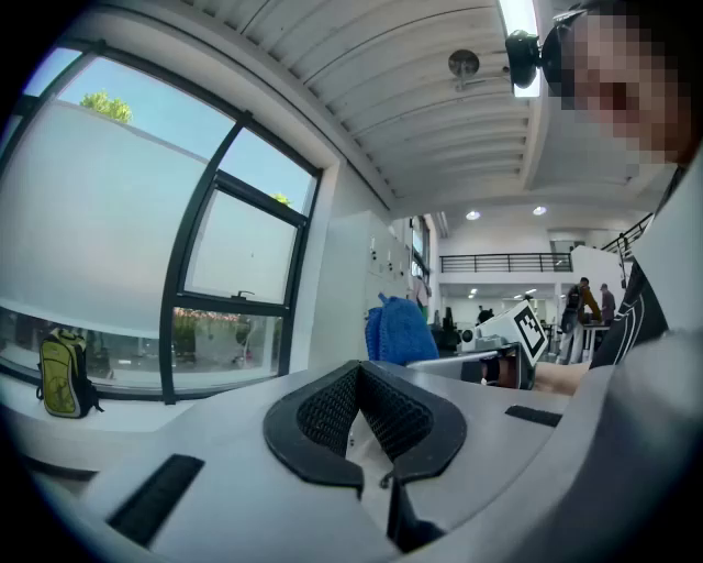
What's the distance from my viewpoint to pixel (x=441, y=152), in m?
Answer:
It's roughly 1.397 m from the lens.
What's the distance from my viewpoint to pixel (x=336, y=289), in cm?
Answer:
Pixel (x=336, y=289) sits about 116.8 cm away.
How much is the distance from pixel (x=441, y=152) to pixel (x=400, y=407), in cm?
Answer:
About 214.8 cm.
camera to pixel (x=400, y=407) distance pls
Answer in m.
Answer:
The camera is 0.068 m from pixel (x=400, y=407).
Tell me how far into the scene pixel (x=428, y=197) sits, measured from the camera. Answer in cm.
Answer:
About 203.5 cm from the camera.
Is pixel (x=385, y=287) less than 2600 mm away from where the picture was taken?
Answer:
yes
